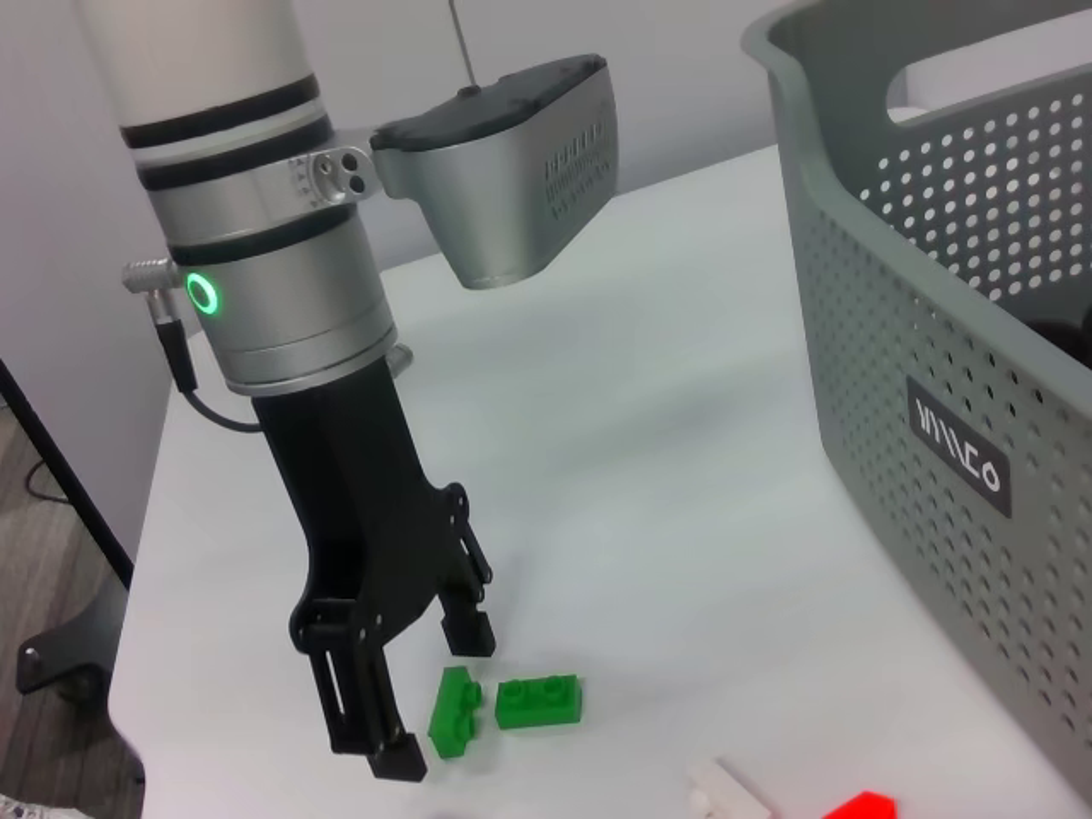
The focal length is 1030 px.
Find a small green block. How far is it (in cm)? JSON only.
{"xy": [454, 708], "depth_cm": 38.9}
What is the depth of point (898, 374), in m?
0.34
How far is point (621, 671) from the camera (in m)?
0.40
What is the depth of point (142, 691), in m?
0.46
